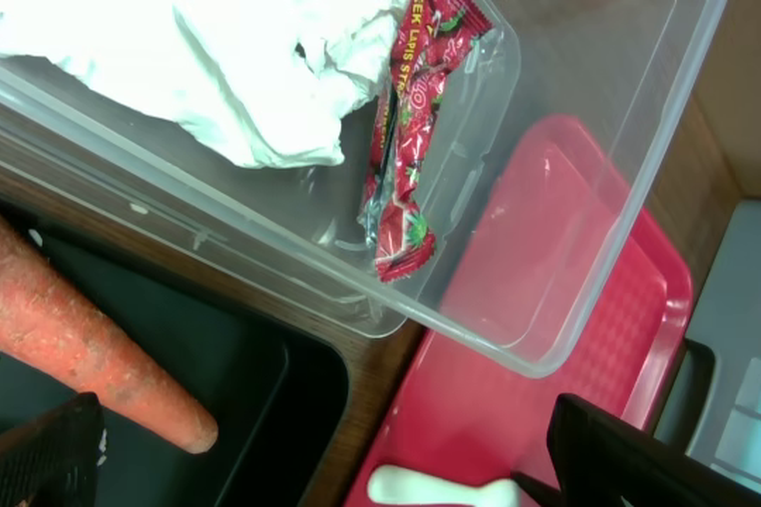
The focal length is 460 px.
[request] What's the straight-line gap from fingertip to the red tray at pixel x=462, y=430? A rough figure will do. Reply in plain English.
[reply] About 235 millimetres straight-line.
[request] Is the white spoon at pixel x=400, y=486 on the left or right of the gripper as seen in the photo? Reply in plain English.
[reply] Should be right.
[request] Please give the horizontal and the vertical move that line up the jaws with the red wrapper at pixel x=440, y=30. A rough figure will do. Reply in plain English.
[reply] 47 millimetres right and 73 millimetres up in the gripper's own frame.
